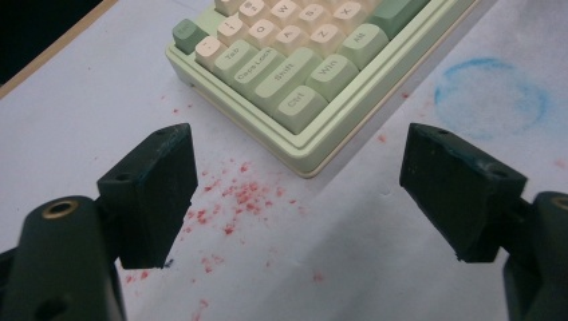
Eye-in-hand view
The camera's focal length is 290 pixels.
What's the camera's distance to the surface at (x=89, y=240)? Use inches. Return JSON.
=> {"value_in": 2.4}
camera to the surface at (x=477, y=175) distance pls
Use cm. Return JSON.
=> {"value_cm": 7.6}
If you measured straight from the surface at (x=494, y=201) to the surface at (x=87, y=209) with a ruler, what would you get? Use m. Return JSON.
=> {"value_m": 0.101}
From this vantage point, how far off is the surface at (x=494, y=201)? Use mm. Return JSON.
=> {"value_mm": 73}
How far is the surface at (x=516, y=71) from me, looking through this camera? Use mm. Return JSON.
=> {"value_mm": 219}
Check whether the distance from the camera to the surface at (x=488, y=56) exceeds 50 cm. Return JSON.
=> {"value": false}
